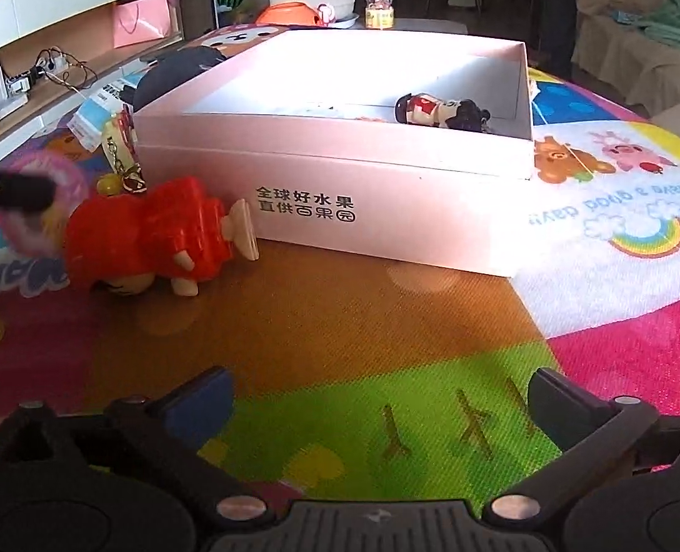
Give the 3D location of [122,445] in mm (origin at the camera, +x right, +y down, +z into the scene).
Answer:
(-42, 32, 78)

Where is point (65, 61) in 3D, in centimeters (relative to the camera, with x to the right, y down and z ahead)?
(-137.0, -102.4, 181.6)

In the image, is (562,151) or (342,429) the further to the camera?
(562,151)

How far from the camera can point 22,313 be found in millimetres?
208

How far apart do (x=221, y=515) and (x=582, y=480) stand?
0.053 m

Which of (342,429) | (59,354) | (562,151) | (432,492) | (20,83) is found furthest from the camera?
(20,83)

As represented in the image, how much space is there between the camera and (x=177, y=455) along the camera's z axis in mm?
72

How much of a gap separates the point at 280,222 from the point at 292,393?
9.0 centimetres

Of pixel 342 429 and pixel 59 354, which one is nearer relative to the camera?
pixel 342 429

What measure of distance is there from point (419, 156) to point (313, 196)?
0.054 m

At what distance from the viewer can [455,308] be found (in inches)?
7.63

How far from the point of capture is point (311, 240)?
8.89 inches

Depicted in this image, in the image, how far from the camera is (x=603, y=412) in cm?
8.4

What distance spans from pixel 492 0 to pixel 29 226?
4460 millimetres

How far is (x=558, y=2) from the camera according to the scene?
1.664 meters

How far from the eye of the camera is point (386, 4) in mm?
1152

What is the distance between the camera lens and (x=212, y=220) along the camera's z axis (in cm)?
19.4
